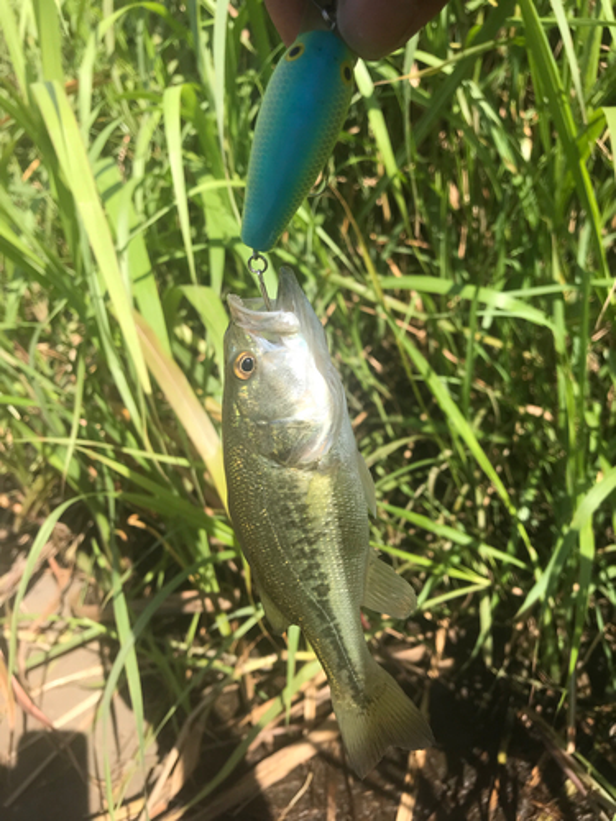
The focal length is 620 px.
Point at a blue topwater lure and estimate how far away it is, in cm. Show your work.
Position in the image: (294, 132)
Edges: (255, 250), (330, 32)
Span in pixels = √((330 - 255)² + (250 - 32)²) = 231 px
Actual span ≈ 6.5 cm
Distance from the camera = focal length × actual span / span in pixels = 620 × 6.5 / 231 = 17.4 cm
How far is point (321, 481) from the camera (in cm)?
21.7
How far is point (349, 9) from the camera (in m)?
0.180
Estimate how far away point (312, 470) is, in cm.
21.6
